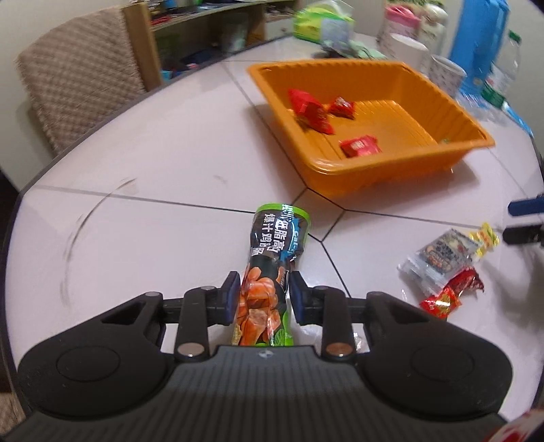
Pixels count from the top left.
what depth is point (236,53) at
Give it in inches. -> 19.6
what depth is point (408,273) at
Give it in inches. -> 7.4
what depth is point (225,158) at
Give it in inches. -> 11.2
what depth is point (246,99) at
Give it in inches. -> 14.2
what depth is point (264,192) at
Give it in inches. -> 10.0
what depth is point (79,299) at
Give it in inches. -> 7.3
